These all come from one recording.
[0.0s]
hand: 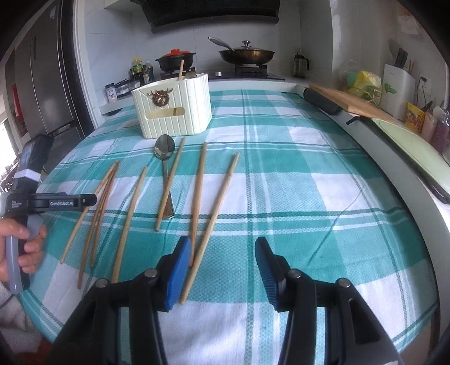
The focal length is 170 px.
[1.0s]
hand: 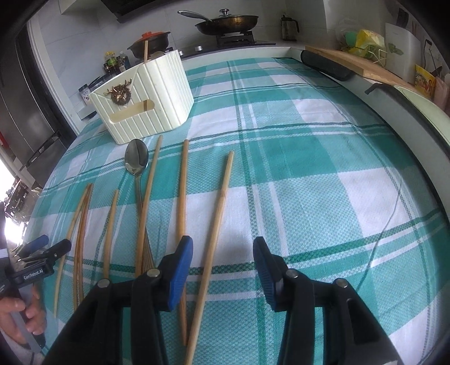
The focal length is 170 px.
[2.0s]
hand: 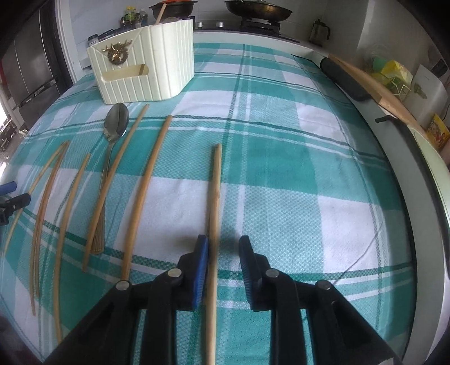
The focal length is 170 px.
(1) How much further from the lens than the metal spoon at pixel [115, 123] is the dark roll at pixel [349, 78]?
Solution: How much farther the dark roll at pixel [349, 78] is than the metal spoon at pixel [115, 123] from the camera: 2.6 in.
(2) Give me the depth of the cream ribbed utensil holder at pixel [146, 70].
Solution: The camera's distance to the cream ribbed utensil holder at pixel [146, 70] comes out to 7.1 in.
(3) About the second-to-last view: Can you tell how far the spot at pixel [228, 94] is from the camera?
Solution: The camera is separated from the spot at pixel [228, 94] by 12.5 in.
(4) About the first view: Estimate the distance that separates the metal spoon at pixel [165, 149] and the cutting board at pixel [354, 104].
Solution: The segment joining the metal spoon at pixel [165, 149] and the cutting board at pixel [354, 104] has a length of 19.5 in.
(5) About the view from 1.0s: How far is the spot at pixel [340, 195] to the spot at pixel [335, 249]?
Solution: The 3D distance between the spot at pixel [340, 195] and the spot at pixel [335, 249] comes to 2.2 in.
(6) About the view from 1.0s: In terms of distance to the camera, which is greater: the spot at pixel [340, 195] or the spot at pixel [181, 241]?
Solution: Of the spot at pixel [340, 195] and the spot at pixel [181, 241], the one with the larger depth is the spot at pixel [340, 195].
